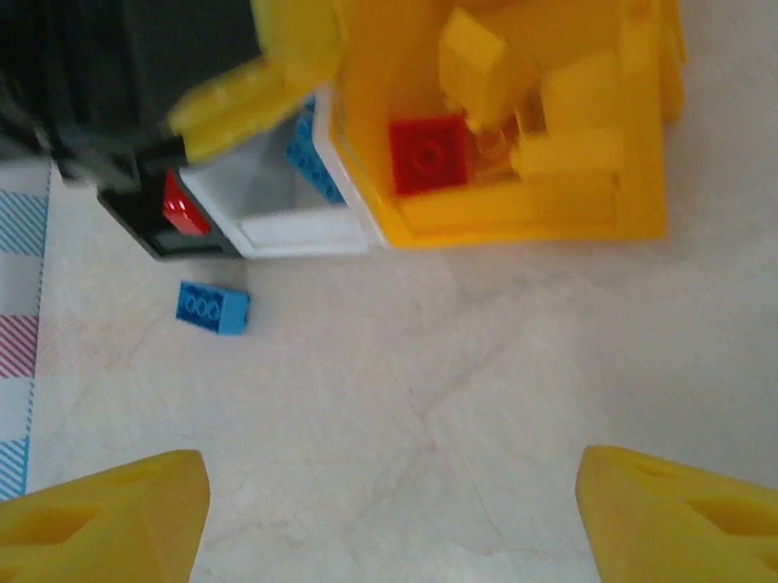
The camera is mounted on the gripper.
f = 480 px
If this image were rotated 180 degrees, which side of the blue brick at pixel 212,309 would the gripper be on, right or left?
left
With image rows numbered from the top starting at zero, is the row number of the red lego at pixel 428,146 smaller than that of the blue brick at pixel 212,309?
yes
If the image were flipped vertically, which would be further left, the red lego at pixel 428,146 or the blue brick at pixel 212,309?
the blue brick
